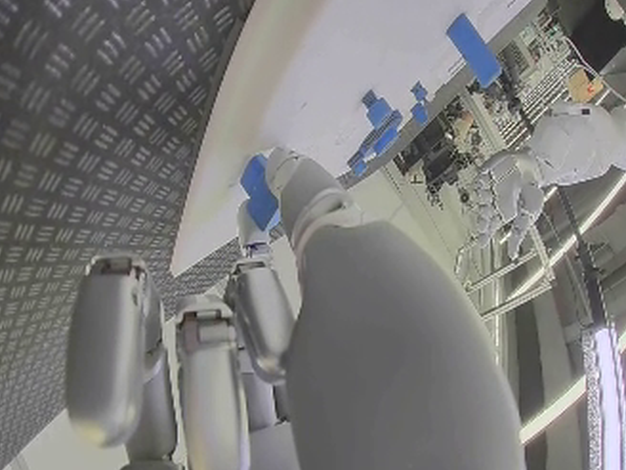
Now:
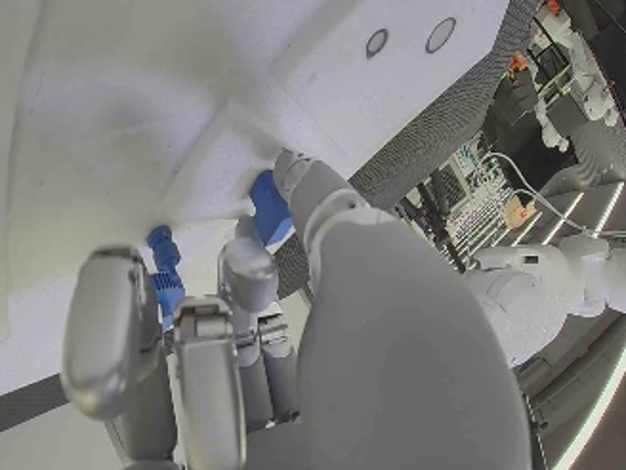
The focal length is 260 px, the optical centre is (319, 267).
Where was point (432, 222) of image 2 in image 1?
[505, 90]
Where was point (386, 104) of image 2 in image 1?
[501, 20]
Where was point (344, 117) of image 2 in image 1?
[486, 29]
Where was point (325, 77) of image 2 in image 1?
[489, 18]
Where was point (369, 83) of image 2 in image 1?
[499, 15]
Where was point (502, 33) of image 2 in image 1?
out of view
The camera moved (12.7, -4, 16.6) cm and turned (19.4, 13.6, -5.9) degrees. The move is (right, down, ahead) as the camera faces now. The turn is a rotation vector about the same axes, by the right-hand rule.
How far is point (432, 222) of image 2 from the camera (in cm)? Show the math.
Same point in image 1: (505, 90)
Lens distortion: too large to triangulate
Depth ≈ 71.3 cm
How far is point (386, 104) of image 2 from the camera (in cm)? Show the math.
Same point in image 1: (501, 20)
Lens distortion: too large to triangulate
Depth ≈ 15.2 cm
